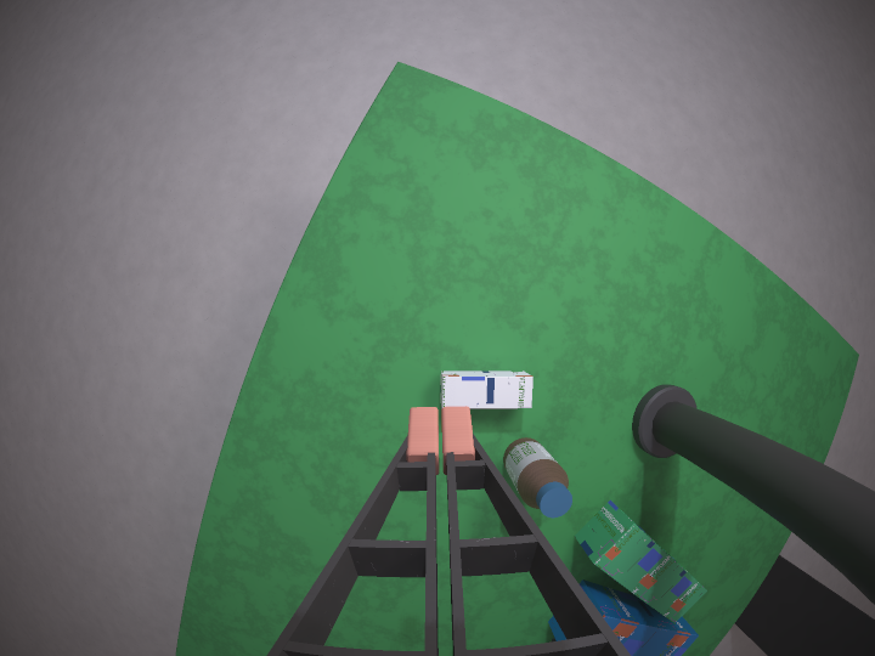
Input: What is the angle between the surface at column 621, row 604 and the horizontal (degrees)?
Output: 90
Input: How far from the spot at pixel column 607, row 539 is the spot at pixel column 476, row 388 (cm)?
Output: 23.8
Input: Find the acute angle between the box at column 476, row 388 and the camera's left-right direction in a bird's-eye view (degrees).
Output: 1
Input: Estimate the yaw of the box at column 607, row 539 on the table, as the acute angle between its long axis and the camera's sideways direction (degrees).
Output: 43
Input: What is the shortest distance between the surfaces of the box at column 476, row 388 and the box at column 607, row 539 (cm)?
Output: 18.0
